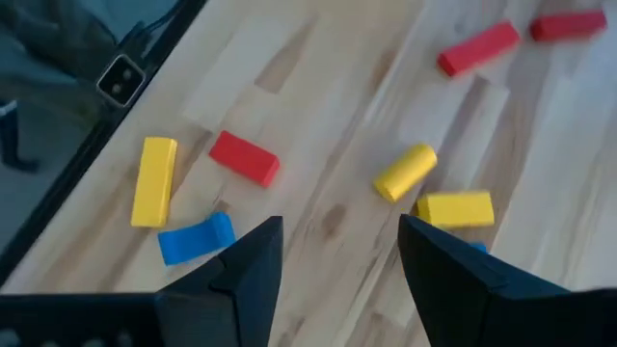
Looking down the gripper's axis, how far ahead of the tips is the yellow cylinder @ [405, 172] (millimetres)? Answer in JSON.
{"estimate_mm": 189}
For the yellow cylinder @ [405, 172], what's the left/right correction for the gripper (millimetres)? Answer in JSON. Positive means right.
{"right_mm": 79}
